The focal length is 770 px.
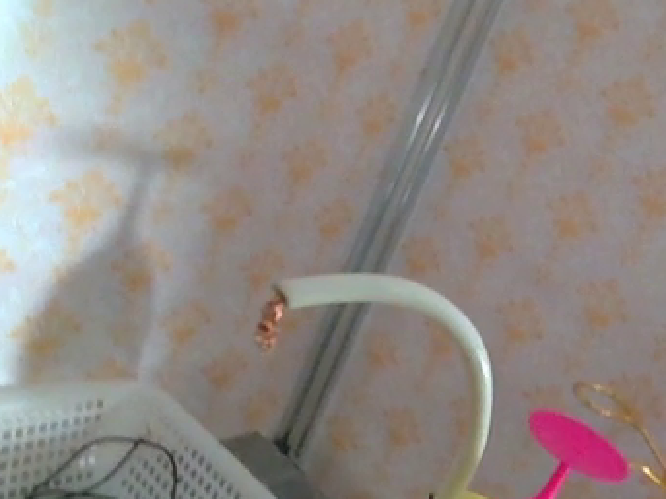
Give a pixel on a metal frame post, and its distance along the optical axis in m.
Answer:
(445, 78), 0.813 m

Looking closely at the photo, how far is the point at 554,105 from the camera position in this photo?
0.75 metres

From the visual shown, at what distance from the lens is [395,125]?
83.5 centimetres

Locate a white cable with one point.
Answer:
(472, 367)

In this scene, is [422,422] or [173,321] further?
[422,422]

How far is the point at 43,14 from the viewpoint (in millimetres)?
547

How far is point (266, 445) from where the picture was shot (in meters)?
0.93

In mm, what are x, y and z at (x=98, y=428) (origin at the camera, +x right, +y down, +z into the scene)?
(-215, 166, 737)

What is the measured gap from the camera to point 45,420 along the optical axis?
692mm

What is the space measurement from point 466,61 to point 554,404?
0.37 m

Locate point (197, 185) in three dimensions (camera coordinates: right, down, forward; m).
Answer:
(-0.119, -0.057, 0.705)

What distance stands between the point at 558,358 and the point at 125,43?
487 mm

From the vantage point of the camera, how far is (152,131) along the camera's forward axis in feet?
2.12

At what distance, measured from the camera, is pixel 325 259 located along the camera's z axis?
874mm

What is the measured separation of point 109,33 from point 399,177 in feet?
1.21

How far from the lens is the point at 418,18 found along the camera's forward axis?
2.557 feet

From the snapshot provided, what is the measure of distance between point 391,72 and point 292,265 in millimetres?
231
